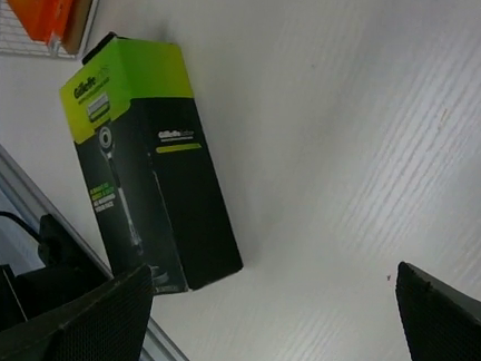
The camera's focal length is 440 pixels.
<question>Robot, how far are your fingertips from the box at pixel (x=129, y=103)? In centimetres, please.</question>
<answer>20.3</answer>
